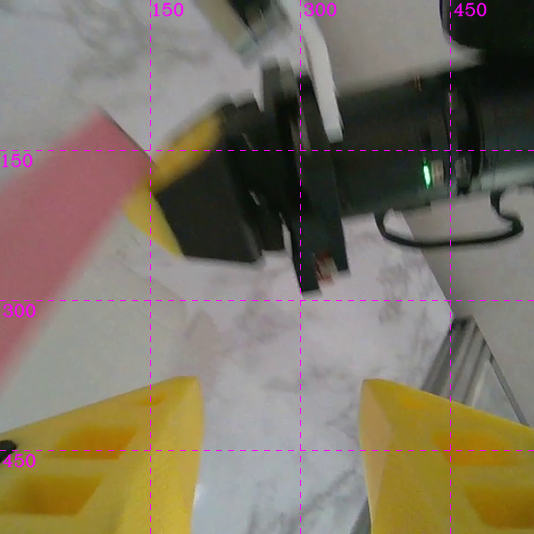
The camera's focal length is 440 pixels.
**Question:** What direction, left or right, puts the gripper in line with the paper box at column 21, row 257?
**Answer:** Left

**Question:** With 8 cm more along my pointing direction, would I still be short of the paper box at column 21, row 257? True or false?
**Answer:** False

